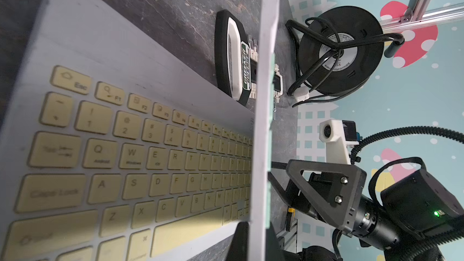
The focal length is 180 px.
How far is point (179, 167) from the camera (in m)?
0.145
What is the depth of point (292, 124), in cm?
67.7
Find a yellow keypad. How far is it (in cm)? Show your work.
Pixel: (56, 111)
Edges: (53, 125), (60, 94)
Size in the image = √((60 - 53)² + (125 - 94)²) = 32 px
Physical size ≈ 1.4 cm
Depth = focal length × physical size / size in the image = 180 × 1.4 / 32 = 7.9 cm
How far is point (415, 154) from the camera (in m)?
0.615
